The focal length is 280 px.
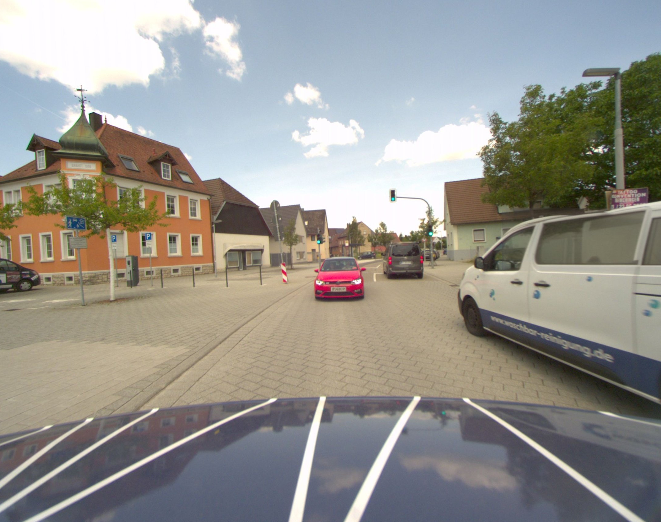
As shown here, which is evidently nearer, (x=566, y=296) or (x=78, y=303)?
(x=566, y=296)

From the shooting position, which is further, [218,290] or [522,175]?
[218,290]

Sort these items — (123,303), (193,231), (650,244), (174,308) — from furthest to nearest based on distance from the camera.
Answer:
(193,231) → (123,303) → (174,308) → (650,244)

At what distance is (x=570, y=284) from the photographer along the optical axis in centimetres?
293

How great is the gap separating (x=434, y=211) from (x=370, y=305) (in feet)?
60.8

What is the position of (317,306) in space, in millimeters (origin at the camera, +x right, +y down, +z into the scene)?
(-447, 1448, 8982)

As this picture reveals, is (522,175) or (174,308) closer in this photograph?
(522,175)

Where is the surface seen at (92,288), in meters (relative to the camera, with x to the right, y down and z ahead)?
(-14.68, 1.69, 16.79)

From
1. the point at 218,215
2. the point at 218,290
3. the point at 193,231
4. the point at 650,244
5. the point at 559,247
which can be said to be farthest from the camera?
the point at 218,215

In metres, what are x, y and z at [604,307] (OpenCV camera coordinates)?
(2.45, 0.41, 2.58)

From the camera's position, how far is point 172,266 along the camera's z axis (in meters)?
23.0

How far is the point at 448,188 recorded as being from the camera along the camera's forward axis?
3504 centimetres

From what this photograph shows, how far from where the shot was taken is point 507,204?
8.83 m

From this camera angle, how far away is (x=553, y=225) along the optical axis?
29.2 meters

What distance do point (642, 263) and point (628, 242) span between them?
0.77 feet

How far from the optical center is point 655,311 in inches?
86.0

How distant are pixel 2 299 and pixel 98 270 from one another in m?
5.02

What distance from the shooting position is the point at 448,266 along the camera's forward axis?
23764 millimetres

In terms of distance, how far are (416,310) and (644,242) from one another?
228 inches

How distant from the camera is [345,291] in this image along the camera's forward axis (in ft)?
31.0

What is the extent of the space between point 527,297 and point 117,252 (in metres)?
23.7

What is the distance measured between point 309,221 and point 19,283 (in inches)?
1667

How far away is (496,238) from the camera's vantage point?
30.8 meters
